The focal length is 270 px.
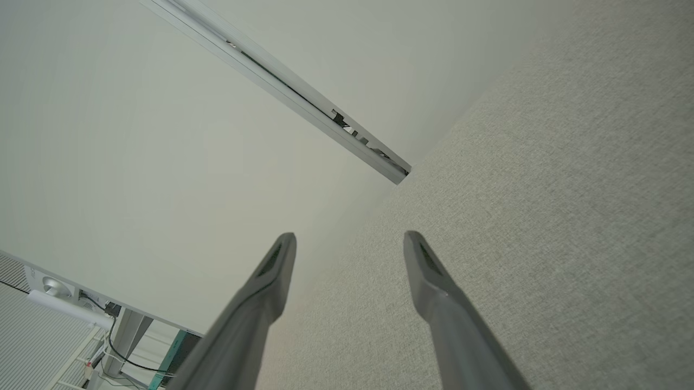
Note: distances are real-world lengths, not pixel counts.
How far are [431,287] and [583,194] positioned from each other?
168 mm

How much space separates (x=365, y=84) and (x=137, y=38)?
0.51 metres

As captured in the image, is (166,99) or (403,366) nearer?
(403,366)

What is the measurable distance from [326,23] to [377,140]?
27.8 centimetres

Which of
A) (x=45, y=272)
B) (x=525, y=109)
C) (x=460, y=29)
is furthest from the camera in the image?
(x=45, y=272)

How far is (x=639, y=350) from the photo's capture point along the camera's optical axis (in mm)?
116

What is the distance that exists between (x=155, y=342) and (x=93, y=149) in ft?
8.76

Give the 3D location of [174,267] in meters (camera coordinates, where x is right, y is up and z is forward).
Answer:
(-0.578, -0.173, 0.901)

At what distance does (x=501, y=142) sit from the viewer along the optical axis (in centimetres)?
27.2

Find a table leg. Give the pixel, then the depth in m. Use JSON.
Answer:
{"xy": [122, 331], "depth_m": 1.148}

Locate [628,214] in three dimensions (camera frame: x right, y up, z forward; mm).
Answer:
(163, 1, 147)

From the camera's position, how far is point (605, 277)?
0.463 feet

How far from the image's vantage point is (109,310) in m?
1.21

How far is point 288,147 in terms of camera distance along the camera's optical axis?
2.285 feet

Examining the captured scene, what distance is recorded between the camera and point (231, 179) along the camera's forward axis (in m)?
0.74

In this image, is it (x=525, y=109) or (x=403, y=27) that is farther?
(x=403, y=27)

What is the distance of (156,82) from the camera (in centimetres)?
61.6

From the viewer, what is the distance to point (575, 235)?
16.5 centimetres
